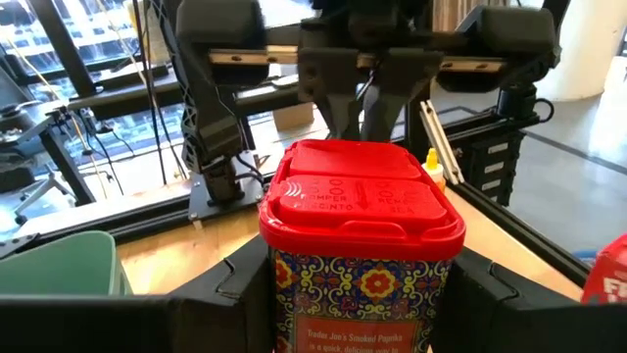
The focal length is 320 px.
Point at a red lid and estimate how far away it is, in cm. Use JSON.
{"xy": [356, 204], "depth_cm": 7.2}
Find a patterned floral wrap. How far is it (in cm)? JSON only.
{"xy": [338, 288], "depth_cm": 7.0}
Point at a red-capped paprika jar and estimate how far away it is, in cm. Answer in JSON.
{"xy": [362, 226], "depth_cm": 6.7}
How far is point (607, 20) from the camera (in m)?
2.351
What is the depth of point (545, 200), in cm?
169.6
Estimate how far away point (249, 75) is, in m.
0.194
